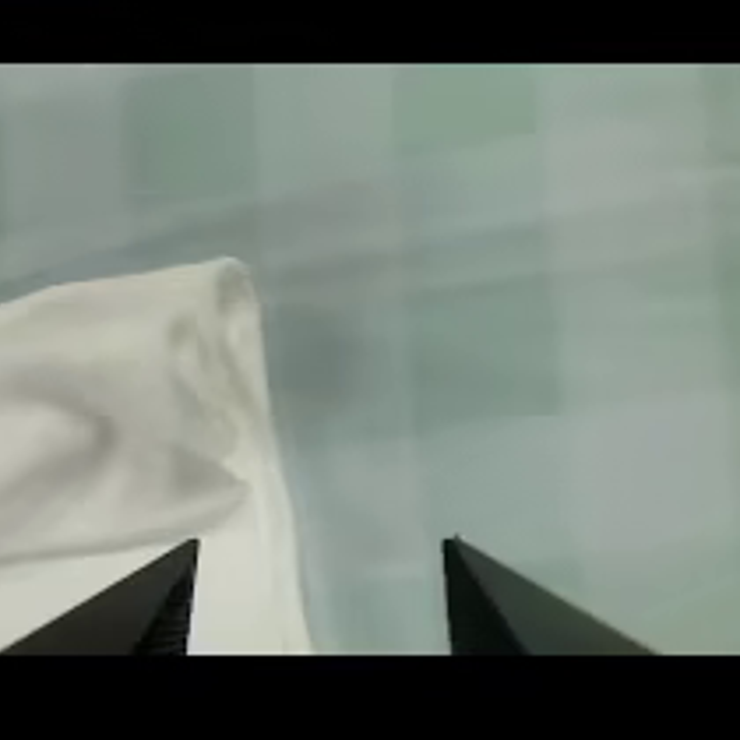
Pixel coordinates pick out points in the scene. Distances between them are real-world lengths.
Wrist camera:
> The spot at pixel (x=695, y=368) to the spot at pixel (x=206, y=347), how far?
13.0 centimetres or so.
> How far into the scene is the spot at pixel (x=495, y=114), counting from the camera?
22.4 centimetres from the camera.
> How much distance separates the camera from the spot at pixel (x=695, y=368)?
I'd say 20.9 centimetres.
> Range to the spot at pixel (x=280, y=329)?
That's 22.6 centimetres.
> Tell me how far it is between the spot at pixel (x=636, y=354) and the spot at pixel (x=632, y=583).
About 5.8 centimetres apart.
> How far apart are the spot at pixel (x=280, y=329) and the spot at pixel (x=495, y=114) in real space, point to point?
About 8.2 centimetres apart.
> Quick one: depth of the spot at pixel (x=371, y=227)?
Approximately 22.6 centimetres.
